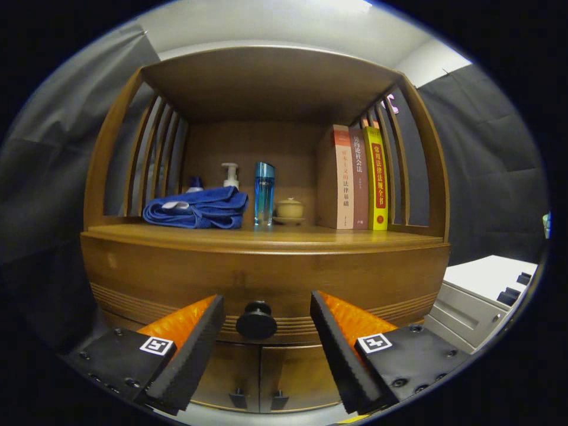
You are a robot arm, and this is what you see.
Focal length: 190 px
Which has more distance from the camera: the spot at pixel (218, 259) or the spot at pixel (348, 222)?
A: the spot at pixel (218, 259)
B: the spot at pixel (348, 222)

B: the spot at pixel (348, 222)

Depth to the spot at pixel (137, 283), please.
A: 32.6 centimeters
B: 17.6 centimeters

B: 17.6 centimeters

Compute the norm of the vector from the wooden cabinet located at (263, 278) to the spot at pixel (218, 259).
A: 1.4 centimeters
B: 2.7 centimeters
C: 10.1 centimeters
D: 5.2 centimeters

D: 5.2 centimeters

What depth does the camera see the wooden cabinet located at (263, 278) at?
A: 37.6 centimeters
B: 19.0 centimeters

B: 19.0 centimeters

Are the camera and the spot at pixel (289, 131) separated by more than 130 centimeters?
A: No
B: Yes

A: No

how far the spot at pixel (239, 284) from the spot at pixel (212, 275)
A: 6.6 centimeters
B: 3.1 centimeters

B: 3.1 centimeters

